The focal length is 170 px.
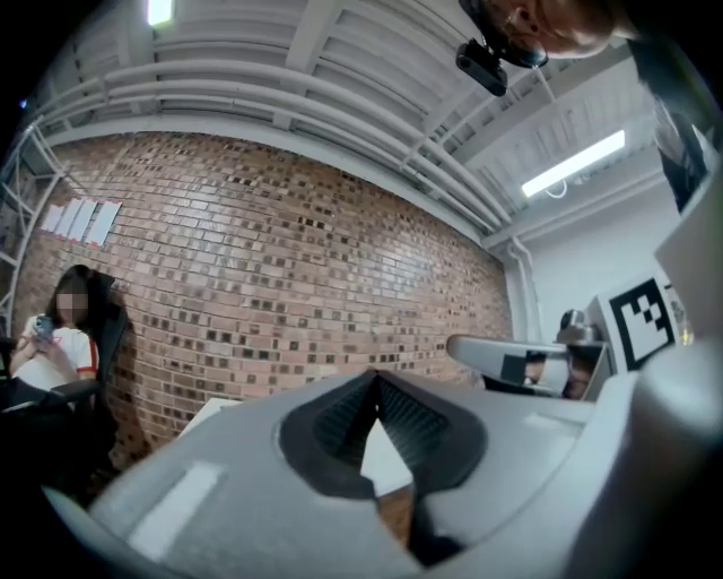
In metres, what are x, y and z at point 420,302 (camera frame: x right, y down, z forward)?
(0.385, 0.120, 1.194)

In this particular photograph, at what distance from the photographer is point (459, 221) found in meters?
1.84

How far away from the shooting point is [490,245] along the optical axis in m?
1.94

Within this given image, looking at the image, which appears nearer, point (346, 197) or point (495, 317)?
point (346, 197)

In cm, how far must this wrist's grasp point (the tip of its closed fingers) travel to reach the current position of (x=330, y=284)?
82.2

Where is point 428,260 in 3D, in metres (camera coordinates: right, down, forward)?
(0.504, -0.210, 1.348)

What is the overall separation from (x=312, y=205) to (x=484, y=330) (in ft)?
6.43

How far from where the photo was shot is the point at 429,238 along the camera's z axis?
1.44 meters

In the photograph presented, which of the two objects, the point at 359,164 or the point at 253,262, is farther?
the point at 359,164

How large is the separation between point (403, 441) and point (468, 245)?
216.1 cm

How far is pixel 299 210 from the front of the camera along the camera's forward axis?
90.7 centimetres

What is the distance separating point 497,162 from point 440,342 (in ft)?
6.51

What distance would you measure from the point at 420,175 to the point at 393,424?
5.315ft

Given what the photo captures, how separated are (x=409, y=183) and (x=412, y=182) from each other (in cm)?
6.7

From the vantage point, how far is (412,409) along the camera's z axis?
69mm

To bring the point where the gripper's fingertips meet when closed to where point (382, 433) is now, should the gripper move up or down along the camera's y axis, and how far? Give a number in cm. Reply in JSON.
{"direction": "down", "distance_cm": 45.3}

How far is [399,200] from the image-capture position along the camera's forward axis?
1360mm

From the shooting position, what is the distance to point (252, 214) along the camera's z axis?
2.519 ft

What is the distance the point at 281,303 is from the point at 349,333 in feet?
1.25

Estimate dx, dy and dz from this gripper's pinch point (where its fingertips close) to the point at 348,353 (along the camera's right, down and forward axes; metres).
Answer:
(-0.110, 0.305, 0.750)

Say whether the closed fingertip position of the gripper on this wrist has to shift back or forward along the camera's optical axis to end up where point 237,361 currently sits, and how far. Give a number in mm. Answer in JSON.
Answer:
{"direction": "forward", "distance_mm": 492}

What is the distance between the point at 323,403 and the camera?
6.6 cm

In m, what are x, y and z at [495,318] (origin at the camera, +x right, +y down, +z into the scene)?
(1.570, 0.400, 1.781)

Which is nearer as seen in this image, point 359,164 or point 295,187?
point 295,187

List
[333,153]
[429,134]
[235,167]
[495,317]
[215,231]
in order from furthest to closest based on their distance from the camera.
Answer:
[495,317], [333,153], [429,134], [235,167], [215,231]

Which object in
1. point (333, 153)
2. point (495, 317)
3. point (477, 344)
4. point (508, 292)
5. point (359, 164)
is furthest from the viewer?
point (508, 292)

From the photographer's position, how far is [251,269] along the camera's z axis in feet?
2.36
